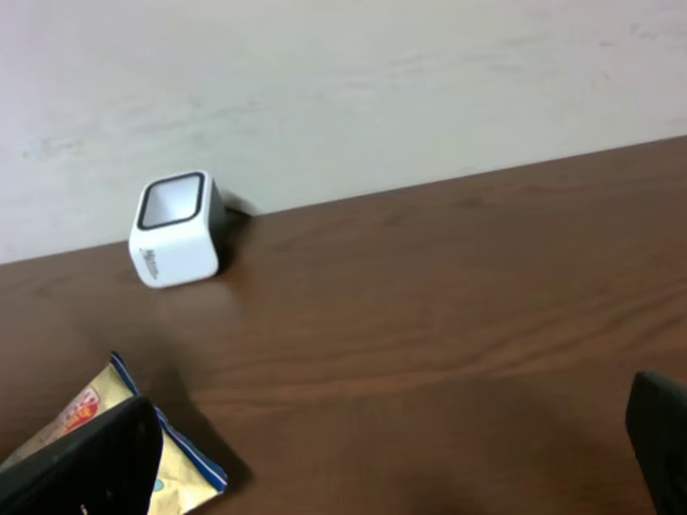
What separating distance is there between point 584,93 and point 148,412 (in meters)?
0.563

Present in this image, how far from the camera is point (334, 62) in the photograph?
51.3 centimetres

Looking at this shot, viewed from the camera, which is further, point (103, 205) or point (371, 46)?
point (103, 205)

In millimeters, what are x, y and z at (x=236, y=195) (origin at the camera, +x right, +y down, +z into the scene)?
(-136, -80, 609)

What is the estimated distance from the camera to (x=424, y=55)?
50.1cm

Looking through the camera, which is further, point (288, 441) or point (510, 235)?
point (510, 235)

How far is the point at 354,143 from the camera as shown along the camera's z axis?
561 mm

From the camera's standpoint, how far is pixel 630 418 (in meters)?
0.091

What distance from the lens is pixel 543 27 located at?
0.477 metres

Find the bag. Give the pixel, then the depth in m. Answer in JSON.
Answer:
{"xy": [191, 479], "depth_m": 0.272}

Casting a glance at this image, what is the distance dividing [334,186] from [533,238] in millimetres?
262

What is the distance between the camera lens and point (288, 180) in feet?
1.949

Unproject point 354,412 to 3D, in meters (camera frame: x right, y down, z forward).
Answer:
(0.008, 0.103, 0.310)

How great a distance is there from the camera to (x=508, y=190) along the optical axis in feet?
1.704

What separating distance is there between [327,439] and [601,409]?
169 millimetres

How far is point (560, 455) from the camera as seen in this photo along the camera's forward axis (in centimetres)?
24.7

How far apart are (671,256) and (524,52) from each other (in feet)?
0.884

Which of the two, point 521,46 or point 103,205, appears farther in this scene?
point 103,205
